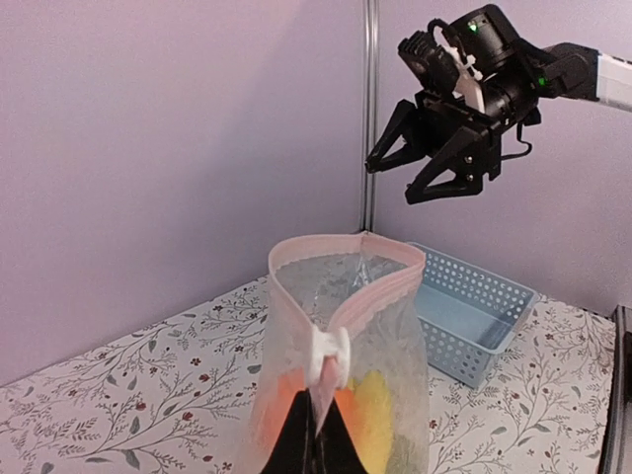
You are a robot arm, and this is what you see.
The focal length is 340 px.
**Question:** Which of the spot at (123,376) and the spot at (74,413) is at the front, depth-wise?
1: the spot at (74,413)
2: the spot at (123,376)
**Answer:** 1: the spot at (74,413)

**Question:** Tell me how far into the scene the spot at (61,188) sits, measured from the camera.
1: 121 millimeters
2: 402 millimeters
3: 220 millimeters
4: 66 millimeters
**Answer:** 2: 402 millimeters

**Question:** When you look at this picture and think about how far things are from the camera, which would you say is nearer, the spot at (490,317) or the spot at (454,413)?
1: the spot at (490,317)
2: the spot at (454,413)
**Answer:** 2: the spot at (454,413)

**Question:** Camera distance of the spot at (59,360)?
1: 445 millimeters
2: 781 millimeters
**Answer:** 1: 445 millimeters

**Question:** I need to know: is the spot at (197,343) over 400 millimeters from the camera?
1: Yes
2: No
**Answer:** 1: Yes

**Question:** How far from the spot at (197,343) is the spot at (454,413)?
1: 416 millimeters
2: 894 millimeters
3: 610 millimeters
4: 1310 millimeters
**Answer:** 1: 416 millimeters

